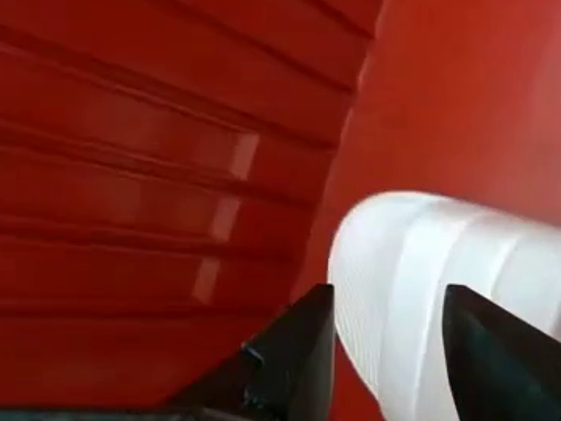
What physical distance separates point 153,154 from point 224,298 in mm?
83

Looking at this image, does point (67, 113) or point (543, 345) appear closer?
point (543, 345)

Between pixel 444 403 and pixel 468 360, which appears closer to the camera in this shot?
pixel 468 360

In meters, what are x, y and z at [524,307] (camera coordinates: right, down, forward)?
(0.070, 0.028, 0.137)

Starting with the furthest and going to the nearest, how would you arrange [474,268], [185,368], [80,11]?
[185,368], [80,11], [474,268]

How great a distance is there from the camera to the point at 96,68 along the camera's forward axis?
0.205 meters

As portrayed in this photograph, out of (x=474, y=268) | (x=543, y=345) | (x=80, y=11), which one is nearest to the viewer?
(x=543, y=345)

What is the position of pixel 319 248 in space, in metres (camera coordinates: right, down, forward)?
(0.022, 0.021, 0.282)

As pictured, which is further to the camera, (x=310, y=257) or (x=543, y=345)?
(x=310, y=257)

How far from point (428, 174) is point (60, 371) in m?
0.185

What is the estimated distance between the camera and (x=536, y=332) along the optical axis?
75mm

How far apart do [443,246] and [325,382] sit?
9.3 centimetres

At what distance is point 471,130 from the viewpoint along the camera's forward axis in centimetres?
22.3

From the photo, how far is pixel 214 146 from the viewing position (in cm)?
24.4

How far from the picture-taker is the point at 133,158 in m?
0.224

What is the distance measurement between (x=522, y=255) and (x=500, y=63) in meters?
0.111

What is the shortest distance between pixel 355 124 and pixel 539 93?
0.102 metres

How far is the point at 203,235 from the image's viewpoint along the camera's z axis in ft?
0.828

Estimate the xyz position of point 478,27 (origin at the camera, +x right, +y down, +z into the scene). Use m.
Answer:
(0.093, -0.086, 0.227)

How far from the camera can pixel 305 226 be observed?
0.285m

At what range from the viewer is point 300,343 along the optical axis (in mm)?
74

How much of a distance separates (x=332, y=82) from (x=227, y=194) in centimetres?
8.2

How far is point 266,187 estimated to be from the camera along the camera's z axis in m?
0.265
